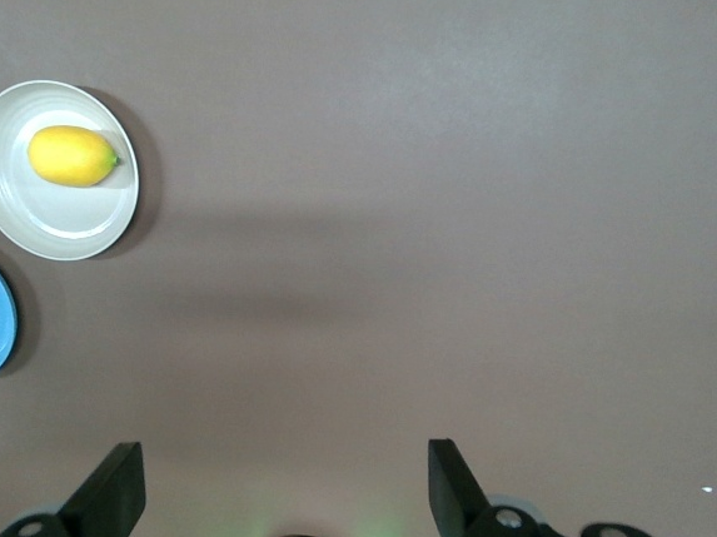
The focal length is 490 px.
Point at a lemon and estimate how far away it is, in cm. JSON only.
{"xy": [73, 155], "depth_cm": 49.3}
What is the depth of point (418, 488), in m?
0.614
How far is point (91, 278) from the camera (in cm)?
59.3
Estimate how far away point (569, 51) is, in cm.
47.4
